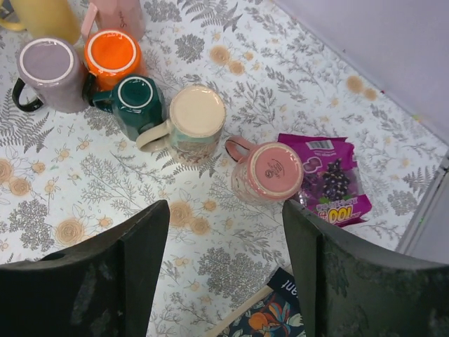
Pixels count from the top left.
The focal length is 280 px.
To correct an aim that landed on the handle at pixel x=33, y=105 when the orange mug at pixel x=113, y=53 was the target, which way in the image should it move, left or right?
Right
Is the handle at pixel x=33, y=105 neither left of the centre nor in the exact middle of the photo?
No
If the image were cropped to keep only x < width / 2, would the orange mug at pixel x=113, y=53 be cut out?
No
